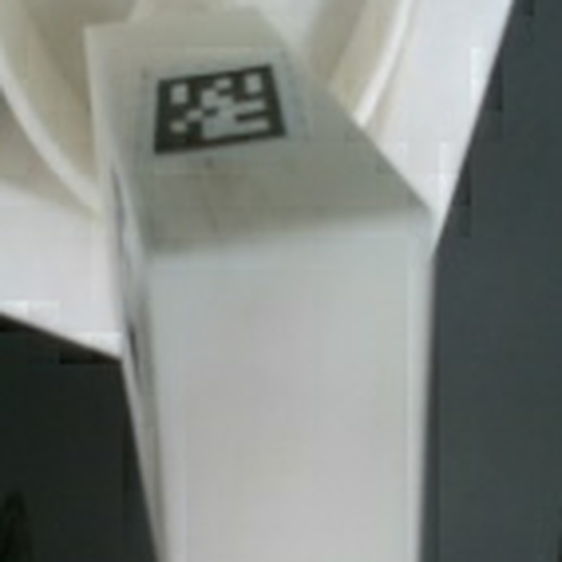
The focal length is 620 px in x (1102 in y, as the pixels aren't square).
**Question:** So how far away from us is the spot at pixel [350, 100] in this picture? Answer in a sentence.
**Answer:** The spot at pixel [350, 100] sits 15 cm from the camera.

**Question:** Please tell me the depth of the spot at pixel [504, 389] as seen from the camera. Answer in a sentence.
**Answer:** The camera depth at the spot at pixel [504, 389] is 21 cm.

**Question:** Is the camera more than 10 cm away from the spot at pixel [112, 468]? Return a boolean.
**Answer:** true

**Question:** Compute the depth of the spot at pixel [465, 326] in camera coordinates. Answer in a sentence.
**Answer:** Measured from the camera, the spot at pixel [465, 326] is 20 cm away.

**Question:** Given 8 cm, is the spot at pixel [33, 370] nearer the camera than that? Return a boolean.
**Answer:** false

